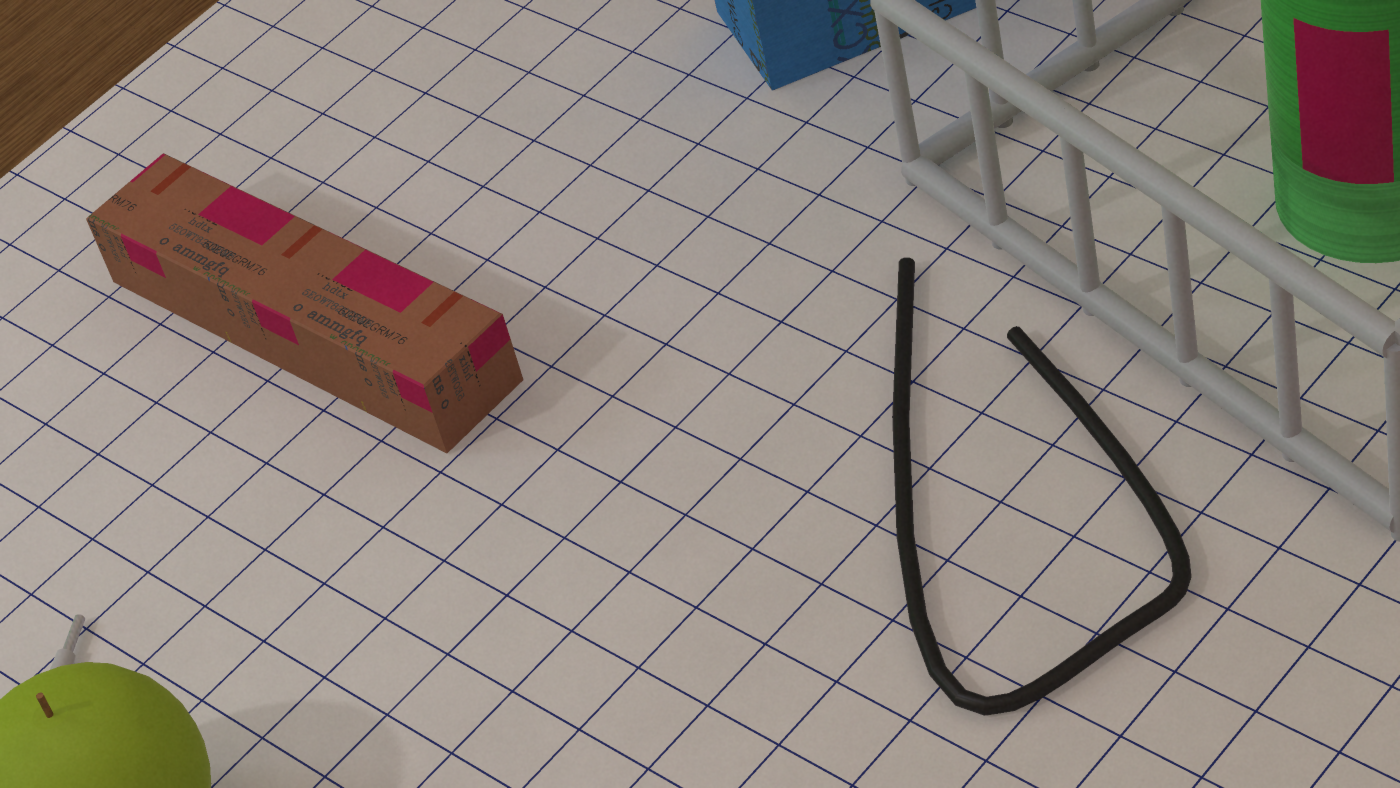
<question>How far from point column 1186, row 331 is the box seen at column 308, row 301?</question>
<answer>0.334 m.</answer>
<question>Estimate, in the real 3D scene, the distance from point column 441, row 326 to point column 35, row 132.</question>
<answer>1.536 m.</answer>
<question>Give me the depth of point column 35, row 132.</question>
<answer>2.640 m.</answer>
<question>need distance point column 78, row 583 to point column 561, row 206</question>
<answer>0.250 m.</answer>
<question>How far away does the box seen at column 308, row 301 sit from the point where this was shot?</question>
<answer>1.210 m.</answer>
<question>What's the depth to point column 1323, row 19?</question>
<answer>1.097 m.</answer>
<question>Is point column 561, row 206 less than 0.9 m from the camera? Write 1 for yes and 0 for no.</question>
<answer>0</answer>
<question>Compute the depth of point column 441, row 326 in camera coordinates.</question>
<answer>1.187 m.</answer>
